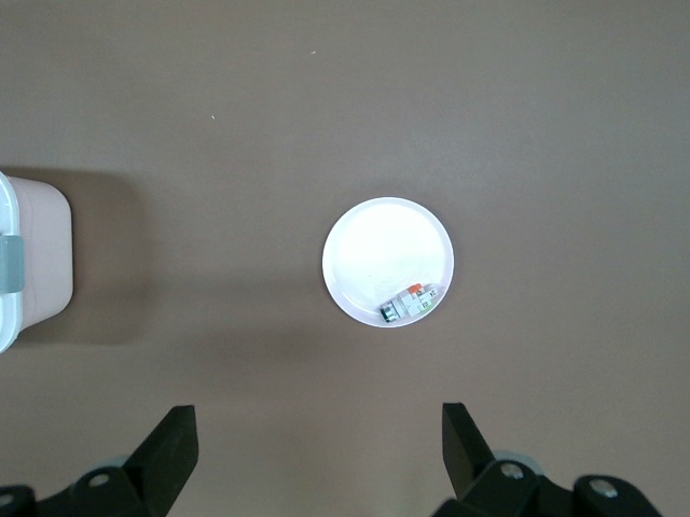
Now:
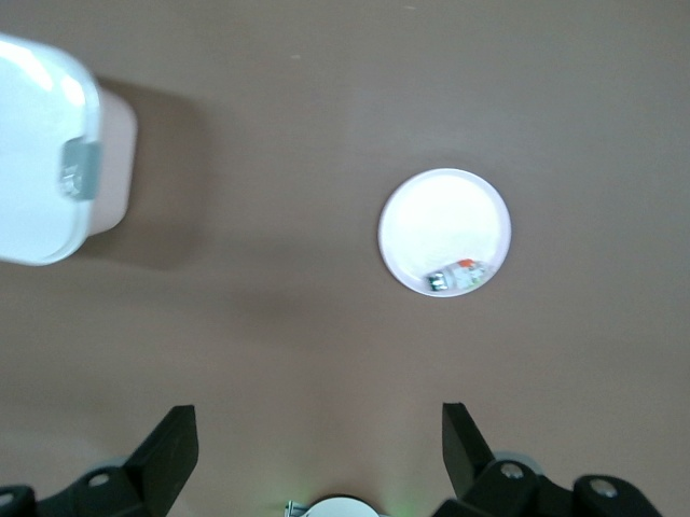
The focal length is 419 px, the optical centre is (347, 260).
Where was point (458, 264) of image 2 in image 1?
[408, 290]
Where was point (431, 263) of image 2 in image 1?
[382, 294]
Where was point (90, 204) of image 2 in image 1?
[17, 296]
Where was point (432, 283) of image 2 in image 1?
[385, 315]
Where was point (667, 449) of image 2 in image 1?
[668, 446]
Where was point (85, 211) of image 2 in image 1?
[13, 304]
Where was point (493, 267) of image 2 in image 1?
[443, 288]
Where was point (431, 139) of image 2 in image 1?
[358, 172]
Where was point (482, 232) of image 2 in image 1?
[426, 254]
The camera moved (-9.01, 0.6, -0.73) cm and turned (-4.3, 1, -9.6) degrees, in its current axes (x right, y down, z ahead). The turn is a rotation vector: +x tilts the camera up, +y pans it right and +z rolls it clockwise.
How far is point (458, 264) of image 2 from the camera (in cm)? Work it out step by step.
In image 1: (408, 290)
Lens distortion: small
With the camera's turn undone = (408, 290) rotated by (4.3, -1, 9.6) degrees = (397, 268)
Parallax in x = 397 - 458 = -61 px
Pixels from centre = 397 - 347 = 50 px
Depth = (focal length × move right - pixels from centre × move ahead) / parallax = (419 × (-9.01) - 50 × (-0.73)) / (-61) = (-3775.19 - (-36.5)) / (-61) = -3738.69 / (-61) = 61.3 cm
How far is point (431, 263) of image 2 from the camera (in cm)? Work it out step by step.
In image 1: (382, 294)
Lens distortion: small
With the camera's turn undone = (382, 294) rotated by (4.3, -1, 9.6) degrees = (371, 267)
Parallax in x = 371 - 431 = -60 px
Pixels from centre = 371 - 347 = 24 px
Depth = (focal length × move right - pixels from centre × move ahead) / parallax = (419 × (-9.01) - 24 × (-0.73)) / (-60) = (-3775.19 - (-17.52)) / (-60) = -3757.67 / (-60) = 62.6 cm
